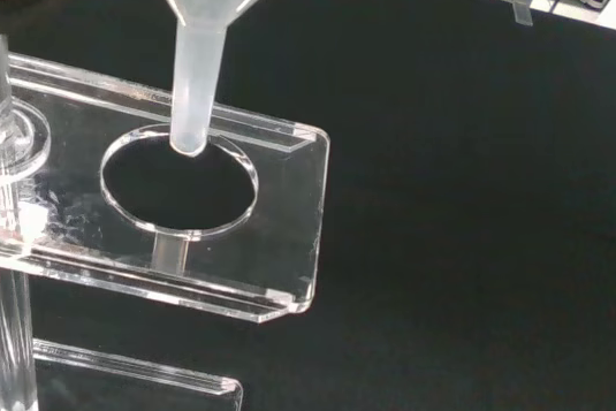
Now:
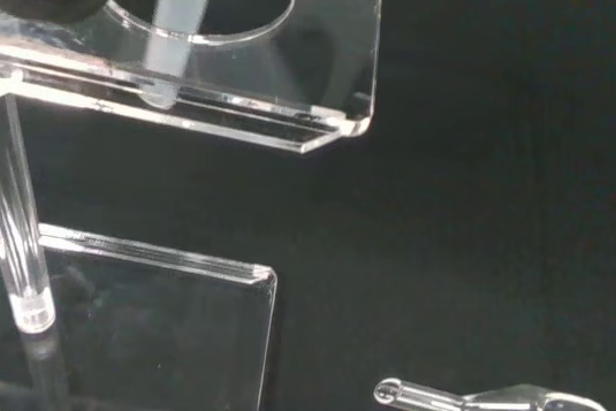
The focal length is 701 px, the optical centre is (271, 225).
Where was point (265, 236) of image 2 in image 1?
[233, 350]
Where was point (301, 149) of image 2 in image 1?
[258, 320]
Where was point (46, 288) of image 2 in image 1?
[34, 403]
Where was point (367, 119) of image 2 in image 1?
[309, 301]
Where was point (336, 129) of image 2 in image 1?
[285, 307]
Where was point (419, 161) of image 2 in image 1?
[374, 281]
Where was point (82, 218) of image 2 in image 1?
[67, 331]
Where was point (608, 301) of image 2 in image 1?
out of view
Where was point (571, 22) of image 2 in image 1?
[512, 153]
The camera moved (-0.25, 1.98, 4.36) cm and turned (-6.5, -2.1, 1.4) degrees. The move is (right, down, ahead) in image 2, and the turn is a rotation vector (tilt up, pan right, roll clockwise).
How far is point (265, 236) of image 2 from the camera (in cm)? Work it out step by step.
Same point in image 1: (233, 350)
Lens distortion: small
Without the rotation = (233, 350) rotated by (6.5, 2.1, -1.4) degrees = (261, 270)
Parallax in y = 270 - 236 = 34 px
Pixels from centre = 270 - 225 = 45 px
Depth = (focal length * move down - pixels from centre * move ahead) / parallax = (701 * 1.98 - 45 * 4.36) / 34 = (1387.98 - 196.2) / 34 = 1191.78 / 34 = 35.1 cm
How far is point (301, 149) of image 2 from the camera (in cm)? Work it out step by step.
Same point in image 1: (258, 320)
Lens distortion: small
Without the rotation = (258, 320) rotated by (6.5, 2.1, -1.4) degrees = (285, 240)
Parallax in y = 240 - 149 = 91 px
Pixels from centre = 240 - 225 = 15 px
Depth = (focal length * move down - pixels from centre * move ahead) / parallax = (701 * 1.98 - 15 * 4.36) / 91 = (1387.98 - 65.4) / 91 = 1322.58 / 91 = 14.5 cm
